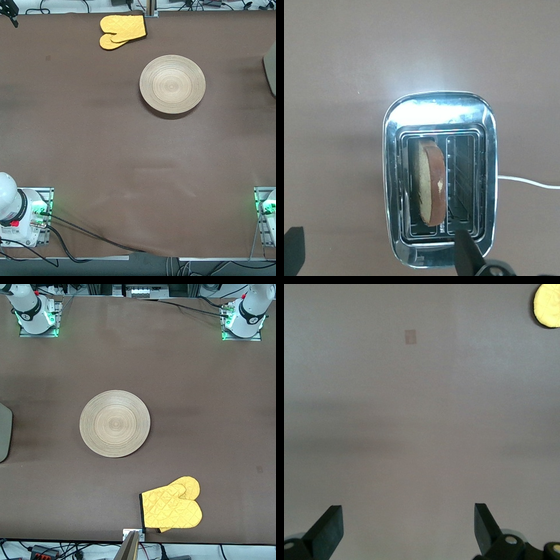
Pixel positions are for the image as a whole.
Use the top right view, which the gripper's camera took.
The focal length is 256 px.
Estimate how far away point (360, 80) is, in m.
0.50
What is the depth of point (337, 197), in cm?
53.4
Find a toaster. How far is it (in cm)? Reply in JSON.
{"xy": [438, 109], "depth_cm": 32.8}
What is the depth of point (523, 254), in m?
0.56
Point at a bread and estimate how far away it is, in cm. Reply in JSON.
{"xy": [431, 184], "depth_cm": 29.3}
